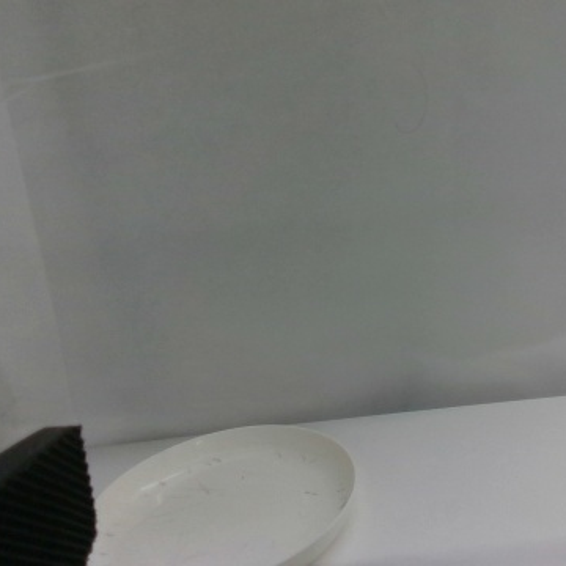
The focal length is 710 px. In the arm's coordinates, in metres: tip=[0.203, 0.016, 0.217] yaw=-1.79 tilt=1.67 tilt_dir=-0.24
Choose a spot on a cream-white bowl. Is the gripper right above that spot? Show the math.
Cream-white bowl: at (235, 491)
Where the gripper would land: below the picture
Error right in the picture ≈ -0.121 m
Error up in the picture ≈ 0.353 m
Picture right, in the arm's axes = (cos(yaw), sin(yaw)) = (cos(-1.79), sin(-1.79)) = (-0.217, -0.976)
Picture up, in the arm's axes = (-sin(yaw), cos(yaw)) = (0.976, -0.217)
Move = error right · picture right + error up · picture up = -0.121 · (-0.217, -0.976) + 0.353 · (0.976, -0.217) = (0.371, 0.041) m
Target = tip + move = (0.203, 0.016) + (0.371, 0.041) = (0.574, 0.057) m
Distance to move = √(0.371² + 0.041²) = 0.373 m
Lined up (within 0.02 m)? 0.373 ≥ 0.02, so no
